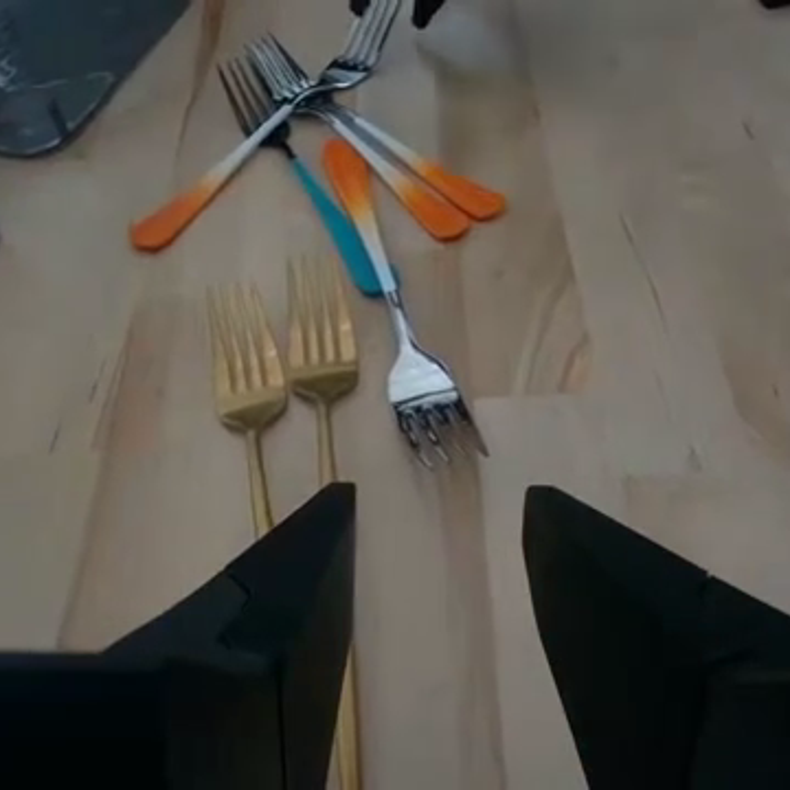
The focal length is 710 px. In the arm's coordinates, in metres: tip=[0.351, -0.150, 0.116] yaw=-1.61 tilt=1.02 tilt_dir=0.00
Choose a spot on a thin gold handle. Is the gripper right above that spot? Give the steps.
Thin gold handle: at (257, 505)
Spot straight below the gripper: (452, 726)
Gap right in the picture ≈ -0.063 m
Gap up in the picture ≈ 0.072 m
Picture right, in the arm's axes = (cos(yaw), sin(yaw)) = (cos(-1.61), sin(-1.61)) = (-0.039, -0.999)
Picture up, in the arm's axes = (-sin(yaw), cos(yaw)) = (0.999, -0.039)
Move = gap right * picture right + gap up * picture up = -0.063 * (-0.039, -0.999) + 0.072 * (0.999, -0.039) = (0.074, 0.060) m
Goal = tip + move = (0.351, -0.150) + (0.074, 0.060) = (0.425, -0.090) m
Distance to move = sqrt(0.074^2 + 0.060^2) = 0.095 m
Lined up (within 0.02 m)? 0.095 >= 0.02, so no
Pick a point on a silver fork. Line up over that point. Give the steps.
Silver fork: at (429, 407)
Spot straight below the gripper: (452, 726)
Gap right in the picture ≈ -0.002 m
Gap up in the picture ≈ 0.107 m
Picture right, in the arm's axes = (cos(yaw), sin(yaw)) = (cos(-1.61), sin(-1.61)) = (-0.039, -0.999)
Picture up, in the arm's axes = (-sin(yaw), cos(yaw)) = (0.999, -0.039)
Move = gap right * picture right + gap up * picture up = -0.002 * (-0.039, -0.999) + 0.107 * (0.999, -0.039) = (0.107, -0.002) m
Goal = tip + move = (0.351, -0.150) + (0.107, -0.002) = (0.458, -0.152) m
Distance to move = sqrt(0.107^2 + (-0.002)^2) = 0.107 m
Lined up already (within 0.02 m)? 0.107 >= 0.02, so no
